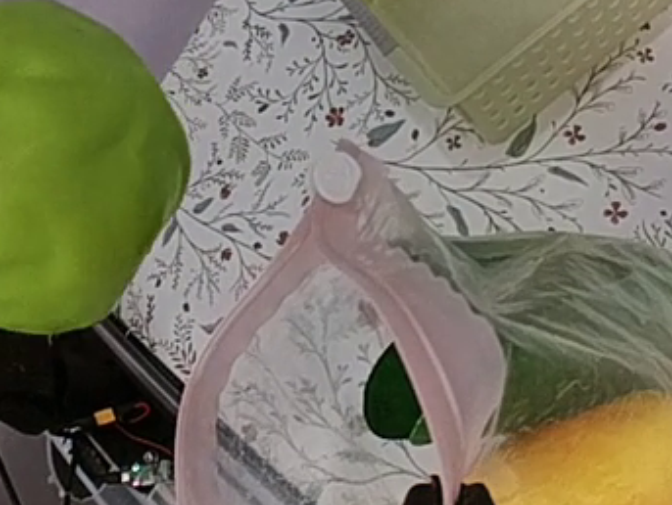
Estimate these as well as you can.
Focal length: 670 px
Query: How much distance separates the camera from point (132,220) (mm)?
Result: 136 mm
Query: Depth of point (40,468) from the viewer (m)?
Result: 0.595 m
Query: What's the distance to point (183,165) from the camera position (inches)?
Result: 6.0 in
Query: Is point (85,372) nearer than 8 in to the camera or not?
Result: no
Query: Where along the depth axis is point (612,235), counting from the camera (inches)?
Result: 15.2 in
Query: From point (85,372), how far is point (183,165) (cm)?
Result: 42.4 cm
